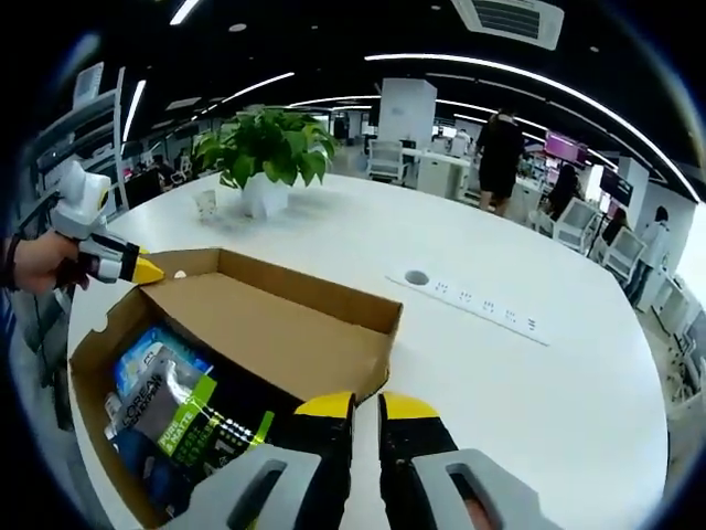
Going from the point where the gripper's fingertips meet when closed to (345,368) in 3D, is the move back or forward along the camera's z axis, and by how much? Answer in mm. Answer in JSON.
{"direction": "forward", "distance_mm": 49}

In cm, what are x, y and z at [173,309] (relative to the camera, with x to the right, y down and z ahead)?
(-19.8, 2.7, 18.3)

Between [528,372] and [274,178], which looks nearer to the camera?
[528,372]

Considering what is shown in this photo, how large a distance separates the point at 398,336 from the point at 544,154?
21.171 feet

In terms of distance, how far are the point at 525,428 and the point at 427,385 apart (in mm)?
130

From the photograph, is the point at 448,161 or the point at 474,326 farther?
the point at 448,161

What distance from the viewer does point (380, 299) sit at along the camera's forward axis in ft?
0.84

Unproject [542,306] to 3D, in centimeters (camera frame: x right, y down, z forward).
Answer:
(33.0, 4.2, 33.9)

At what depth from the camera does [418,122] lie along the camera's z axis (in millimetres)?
4194

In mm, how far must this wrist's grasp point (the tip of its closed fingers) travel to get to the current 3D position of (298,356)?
81

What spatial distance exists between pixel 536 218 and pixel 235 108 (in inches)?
261.63

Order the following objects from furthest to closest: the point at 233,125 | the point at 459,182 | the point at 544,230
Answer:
the point at 459,182 → the point at 544,230 → the point at 233,125

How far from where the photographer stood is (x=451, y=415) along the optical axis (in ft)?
0.64

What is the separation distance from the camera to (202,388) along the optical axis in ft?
0.43

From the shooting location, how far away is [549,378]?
0.721 feet

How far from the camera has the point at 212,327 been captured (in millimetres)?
179

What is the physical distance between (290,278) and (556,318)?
0.45 metres

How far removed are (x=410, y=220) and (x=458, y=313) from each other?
1.150 feet

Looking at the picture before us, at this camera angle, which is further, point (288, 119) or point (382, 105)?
point (382, 105)

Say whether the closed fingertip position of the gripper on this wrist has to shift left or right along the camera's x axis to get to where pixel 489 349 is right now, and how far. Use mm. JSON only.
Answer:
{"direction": "right", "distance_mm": 152}

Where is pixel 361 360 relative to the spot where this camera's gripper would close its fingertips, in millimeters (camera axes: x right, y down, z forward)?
(-13, 11, 67)

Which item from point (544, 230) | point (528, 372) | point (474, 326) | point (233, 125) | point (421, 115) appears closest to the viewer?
point (528, 372)

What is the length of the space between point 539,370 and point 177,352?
1.355 ft

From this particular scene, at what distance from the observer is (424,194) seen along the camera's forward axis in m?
0.85

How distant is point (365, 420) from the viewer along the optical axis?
193 mm

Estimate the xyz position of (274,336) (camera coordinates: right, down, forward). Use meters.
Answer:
(-0.081, 0.047, 0.196)

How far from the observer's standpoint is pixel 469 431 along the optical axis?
18.0 cm
